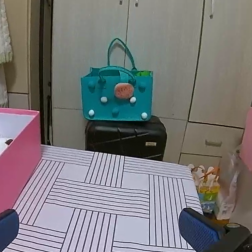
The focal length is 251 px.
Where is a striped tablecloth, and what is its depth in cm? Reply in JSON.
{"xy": [102, 207], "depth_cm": 42.2}
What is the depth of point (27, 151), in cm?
45.2
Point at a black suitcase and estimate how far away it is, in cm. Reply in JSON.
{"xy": [125, 137], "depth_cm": 105.2}
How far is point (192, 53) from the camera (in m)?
1.05
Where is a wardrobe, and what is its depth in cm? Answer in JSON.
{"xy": [168, 23], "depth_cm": 99.5}
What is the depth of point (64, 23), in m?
1.04
